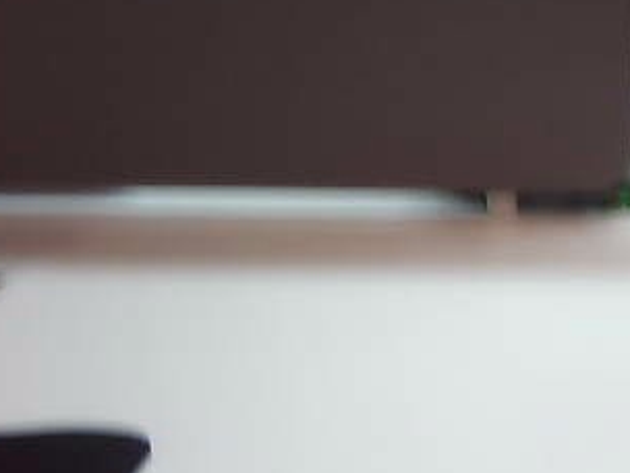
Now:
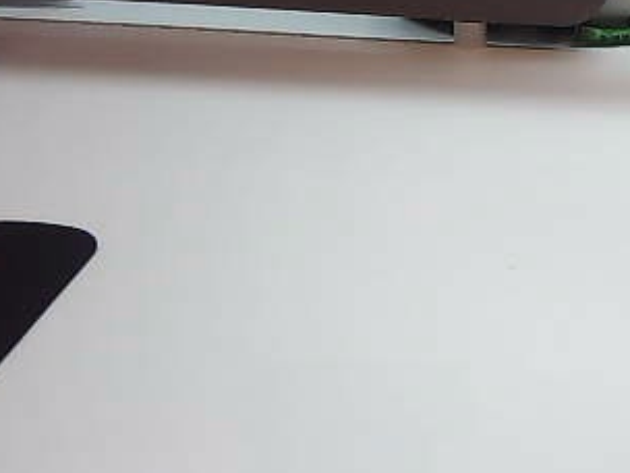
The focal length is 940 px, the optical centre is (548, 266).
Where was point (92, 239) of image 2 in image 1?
[144, 438]
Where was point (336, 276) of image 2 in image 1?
[372, 466]
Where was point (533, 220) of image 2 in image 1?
[564, 398]
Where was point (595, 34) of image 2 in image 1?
[621, 200]
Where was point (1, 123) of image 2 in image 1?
[56, 315]
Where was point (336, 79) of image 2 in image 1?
[373, 256]
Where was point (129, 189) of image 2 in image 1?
[175, 380]
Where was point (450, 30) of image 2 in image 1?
[483, 200]
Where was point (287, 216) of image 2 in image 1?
[324, 403]
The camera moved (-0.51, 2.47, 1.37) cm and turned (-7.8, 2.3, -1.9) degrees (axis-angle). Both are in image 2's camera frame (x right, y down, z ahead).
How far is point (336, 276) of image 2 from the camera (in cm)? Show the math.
In image 1: (372, 466)
Lens distortion: small
With the camera's turn undone = (372, 466) rotated by (7.8, -2.3, 1.9) degrees = (332, 330)
Shift in y = 330 - 276 = 54 px
Pixels from centre = 330 - 266 = 64 px
Depth = (focal length * move down - pixels from centre * move ahead) / shift = (940 * 2.47 - 64 * 1.37) / 54 = (2321.8 - 87.68) / 54 = 2234.12 / 54 = 41.4 cm
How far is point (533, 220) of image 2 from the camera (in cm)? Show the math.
In image 1: (564, 398)
Lens distortion: small
With the camera's turn undone = (564, 398) rotated by (7.8, -2.3, 1.9) degrees = (524, 269)
Shift in y = 269 - 220 = 49 px
Pixels from centre = 269 - 266 = 3 px
Depth = (focal length * move down - pixels from centre * move ahead) / shift = (940 * 2.47 - 3 * 1.37) / 49 = (2321.8 - 4.11) / 49 = 2317.69 / 49 = 47.3 cm
